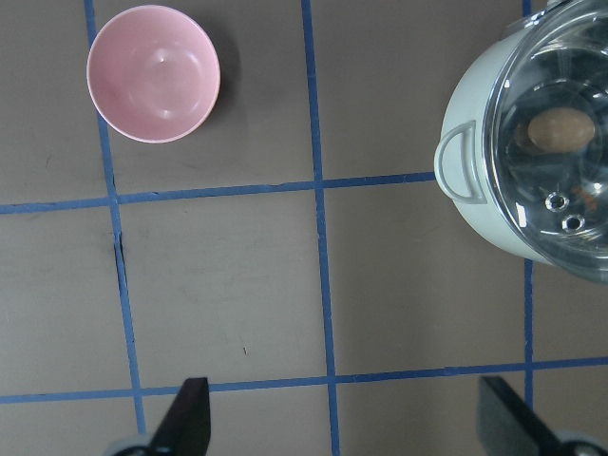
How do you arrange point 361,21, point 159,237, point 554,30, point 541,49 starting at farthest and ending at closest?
point 159,237 → point 361,21 → point 541,49 → point 554,30

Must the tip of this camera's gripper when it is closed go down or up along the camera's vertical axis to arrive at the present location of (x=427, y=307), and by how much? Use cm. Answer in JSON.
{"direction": "down", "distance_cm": 3.7}

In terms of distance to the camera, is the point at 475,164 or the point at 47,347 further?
the point at 47,347

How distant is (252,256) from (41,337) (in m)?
0.28

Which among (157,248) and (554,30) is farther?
(157,248)

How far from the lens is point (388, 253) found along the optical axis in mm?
516

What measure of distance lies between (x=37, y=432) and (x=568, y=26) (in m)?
0.73

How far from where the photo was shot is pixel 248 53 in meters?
0.49

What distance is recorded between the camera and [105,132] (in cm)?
50.1

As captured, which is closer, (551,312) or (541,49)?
(541,49)

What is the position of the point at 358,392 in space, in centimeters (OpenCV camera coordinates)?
(6.2, 20.3, 53.9)

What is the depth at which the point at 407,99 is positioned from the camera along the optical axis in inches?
19.43

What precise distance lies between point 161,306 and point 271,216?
0.17 meters

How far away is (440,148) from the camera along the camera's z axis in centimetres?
38.6

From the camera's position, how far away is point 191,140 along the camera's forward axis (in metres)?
0.50

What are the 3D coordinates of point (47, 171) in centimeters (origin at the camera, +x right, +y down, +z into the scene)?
(-30.2, -6.5, 50.7)

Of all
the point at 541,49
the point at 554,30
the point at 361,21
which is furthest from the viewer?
the point at 361,21

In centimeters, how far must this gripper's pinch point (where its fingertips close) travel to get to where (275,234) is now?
36.1

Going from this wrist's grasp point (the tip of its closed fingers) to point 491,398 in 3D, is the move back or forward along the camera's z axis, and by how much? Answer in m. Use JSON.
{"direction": "back", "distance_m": 0.026}

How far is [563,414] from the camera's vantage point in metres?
0.54

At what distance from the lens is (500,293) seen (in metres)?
0.52

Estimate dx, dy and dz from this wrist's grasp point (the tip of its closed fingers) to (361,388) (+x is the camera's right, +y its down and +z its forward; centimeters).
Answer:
(5.3, 13.9, 37.7)

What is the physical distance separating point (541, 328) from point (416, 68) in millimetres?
340

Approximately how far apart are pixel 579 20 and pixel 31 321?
25.81 inches

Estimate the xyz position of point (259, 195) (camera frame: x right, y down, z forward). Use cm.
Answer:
(-5.6, -3.7, 50.9)

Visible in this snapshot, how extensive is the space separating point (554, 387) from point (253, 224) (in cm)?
41.6

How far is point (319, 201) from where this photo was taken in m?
0.51
